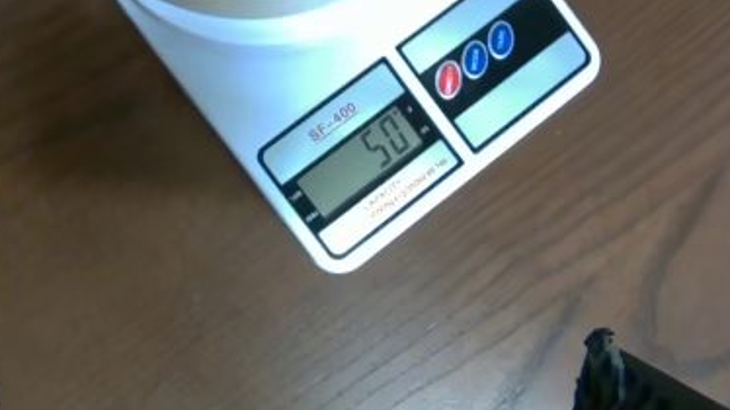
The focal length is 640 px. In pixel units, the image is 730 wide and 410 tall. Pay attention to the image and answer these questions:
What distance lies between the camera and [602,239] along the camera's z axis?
11.31 inches

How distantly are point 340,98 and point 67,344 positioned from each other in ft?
0.49

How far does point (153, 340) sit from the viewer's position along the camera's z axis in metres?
0.26

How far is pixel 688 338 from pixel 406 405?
0.402ft

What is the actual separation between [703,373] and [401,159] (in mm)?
156

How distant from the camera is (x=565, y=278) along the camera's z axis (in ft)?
0.93

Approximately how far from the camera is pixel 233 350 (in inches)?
10.28

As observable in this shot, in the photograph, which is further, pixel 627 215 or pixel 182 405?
pixel 627 215

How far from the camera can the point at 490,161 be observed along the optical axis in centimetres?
27.2

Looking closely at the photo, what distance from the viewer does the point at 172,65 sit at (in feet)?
0.81

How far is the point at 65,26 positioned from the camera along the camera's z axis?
0.26 meters

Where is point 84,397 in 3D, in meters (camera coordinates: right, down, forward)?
(-0.114, 0.078, 0.251)

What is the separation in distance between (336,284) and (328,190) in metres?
0.04

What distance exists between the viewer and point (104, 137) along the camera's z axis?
26.1 centimetres

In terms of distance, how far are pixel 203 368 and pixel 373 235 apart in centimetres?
8.8

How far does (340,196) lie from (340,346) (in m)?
0.06

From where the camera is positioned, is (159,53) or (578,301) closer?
(159,53)

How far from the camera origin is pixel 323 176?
0.837 ft

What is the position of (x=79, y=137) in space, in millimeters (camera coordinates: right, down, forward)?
(-124, -29, 260)

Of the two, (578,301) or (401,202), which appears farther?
(578,301)

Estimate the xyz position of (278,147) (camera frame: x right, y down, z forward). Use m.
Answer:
(-0.035, -0.023, 0.251)
